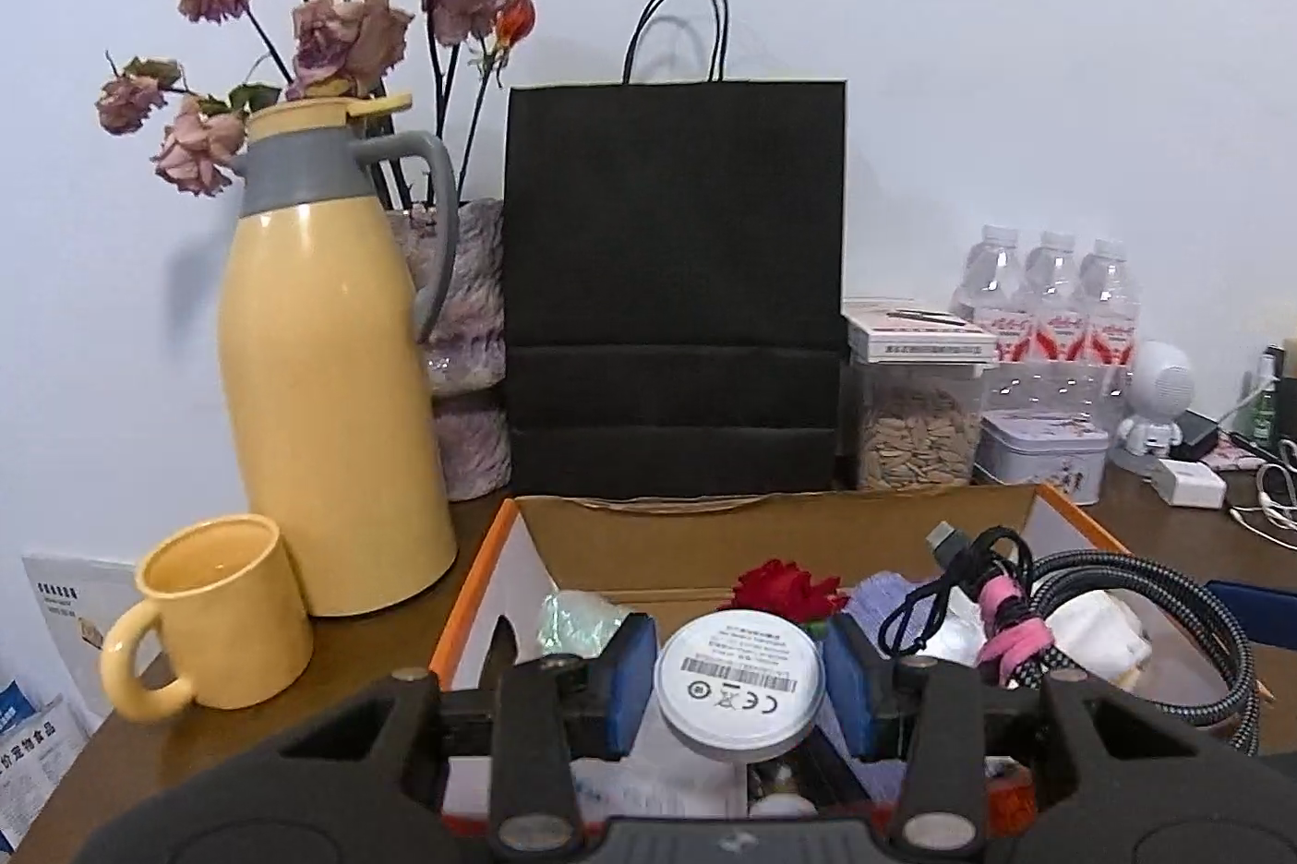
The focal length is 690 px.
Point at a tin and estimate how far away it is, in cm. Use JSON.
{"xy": [1039, 454], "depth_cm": 52.5}
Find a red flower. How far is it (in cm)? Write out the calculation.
Pixel: (786, 588)
Opposite edges: (738, 579), (844, 605)
Size in pixels = √((844 - 738)² + (605 - 579)²) = 109 px
Real size ≈ 5.3 cm
Depth = focal length · real size / size in pixels = 690 · 5.3 / 109 = 33.6 cm
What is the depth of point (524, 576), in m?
0.36
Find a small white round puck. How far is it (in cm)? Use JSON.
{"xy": [739, 687], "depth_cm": 14.2}
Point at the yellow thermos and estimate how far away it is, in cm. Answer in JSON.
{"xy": [333, 394], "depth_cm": 33.6}
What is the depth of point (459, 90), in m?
0.50
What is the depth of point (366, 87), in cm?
34.8
